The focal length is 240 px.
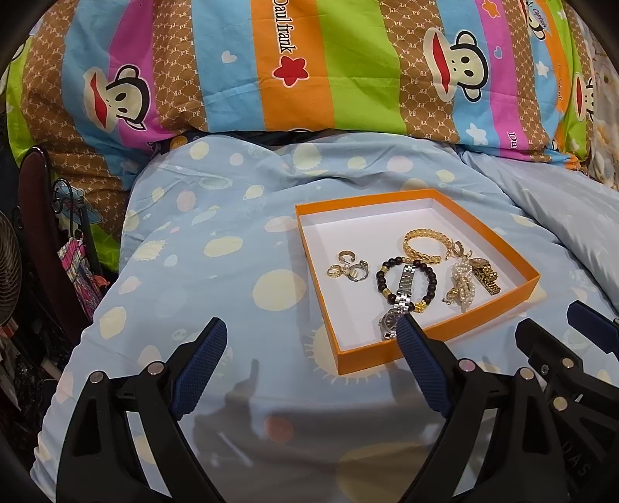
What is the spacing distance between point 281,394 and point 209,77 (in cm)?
53.5

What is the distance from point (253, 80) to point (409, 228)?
0.388 meters

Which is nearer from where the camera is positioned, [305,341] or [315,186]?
[305,341]

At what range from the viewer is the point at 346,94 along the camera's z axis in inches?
15.31

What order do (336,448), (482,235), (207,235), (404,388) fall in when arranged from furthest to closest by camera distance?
(207,235) > (482,235) > (404,388) > (336,448)

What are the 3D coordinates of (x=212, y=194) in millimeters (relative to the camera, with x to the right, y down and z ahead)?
(-192, -113, 436)

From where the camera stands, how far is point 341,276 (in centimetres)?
22.4

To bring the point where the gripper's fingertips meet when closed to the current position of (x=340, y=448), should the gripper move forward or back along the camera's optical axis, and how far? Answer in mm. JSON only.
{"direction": "back", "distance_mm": 29}

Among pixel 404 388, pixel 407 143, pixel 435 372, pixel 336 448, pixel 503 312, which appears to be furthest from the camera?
pixel 407 143

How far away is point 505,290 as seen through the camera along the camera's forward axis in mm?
175

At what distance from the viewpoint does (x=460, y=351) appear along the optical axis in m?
0.137

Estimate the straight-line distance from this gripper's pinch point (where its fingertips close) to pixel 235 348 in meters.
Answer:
0.080

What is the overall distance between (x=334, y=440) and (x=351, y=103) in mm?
495

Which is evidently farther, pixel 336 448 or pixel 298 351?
pixel 298 351

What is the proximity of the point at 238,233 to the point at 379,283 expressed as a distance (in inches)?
7.82

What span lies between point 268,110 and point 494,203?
0.438m

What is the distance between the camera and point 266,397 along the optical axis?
134 mm

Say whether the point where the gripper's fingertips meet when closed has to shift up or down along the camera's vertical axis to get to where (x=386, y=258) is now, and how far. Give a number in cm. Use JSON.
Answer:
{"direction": "up", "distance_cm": 2.7}

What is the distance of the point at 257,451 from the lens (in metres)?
0.102

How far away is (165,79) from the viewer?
0.342 meters

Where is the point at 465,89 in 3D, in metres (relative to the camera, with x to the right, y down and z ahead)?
(0.364, -0.376, 0.367)

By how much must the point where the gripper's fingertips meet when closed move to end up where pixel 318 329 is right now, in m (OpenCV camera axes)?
(0.007, 0.025, 0.046)

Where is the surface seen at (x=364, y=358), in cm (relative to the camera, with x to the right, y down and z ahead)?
(3.4, 6.6, 13.4)

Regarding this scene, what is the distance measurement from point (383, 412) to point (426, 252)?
0.573 ft

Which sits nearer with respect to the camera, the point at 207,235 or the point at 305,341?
the point at 305,341

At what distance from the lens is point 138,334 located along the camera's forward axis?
0.180 metres

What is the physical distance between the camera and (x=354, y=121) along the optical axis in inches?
16.06
